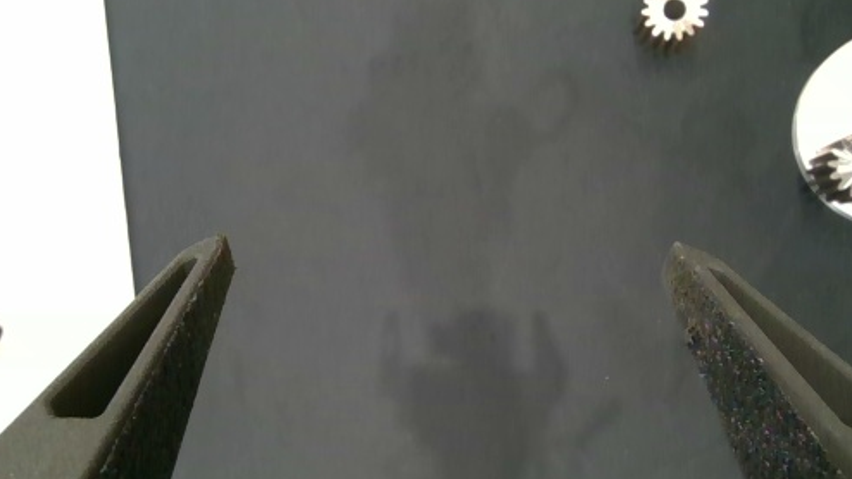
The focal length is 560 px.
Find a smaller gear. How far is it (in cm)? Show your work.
Location: (675, 12)
Endpoints: (644, 8), (705, 15)
Apparent size = √((705 − 644)² + (15 − 8)²) = 61 px
True size ≈ 4.0 cm
Distance from the camera = focal length × true size / apparent size = 560 × 4.0 / 61 = 36.7 cm
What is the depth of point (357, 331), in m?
0.428
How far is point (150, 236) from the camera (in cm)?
45.1
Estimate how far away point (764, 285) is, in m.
0.391
